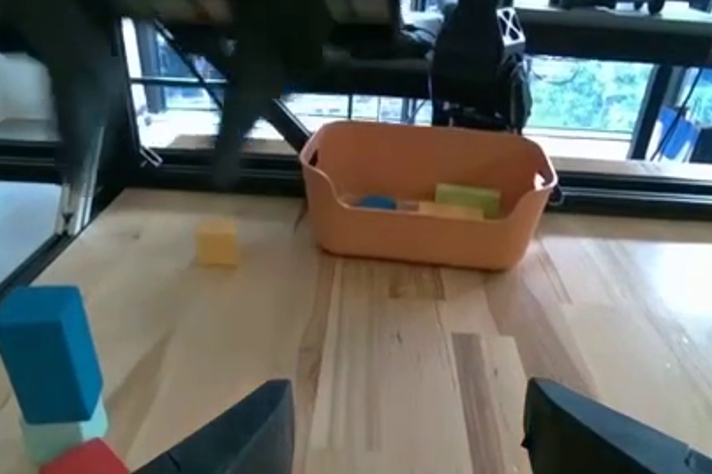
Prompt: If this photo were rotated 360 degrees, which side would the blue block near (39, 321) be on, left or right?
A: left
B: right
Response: A

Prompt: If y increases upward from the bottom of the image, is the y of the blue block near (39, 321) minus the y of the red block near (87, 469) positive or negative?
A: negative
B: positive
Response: B

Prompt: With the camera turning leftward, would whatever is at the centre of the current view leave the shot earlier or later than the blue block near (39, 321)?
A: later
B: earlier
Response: B

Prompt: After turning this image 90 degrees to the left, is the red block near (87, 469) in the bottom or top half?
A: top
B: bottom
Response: B

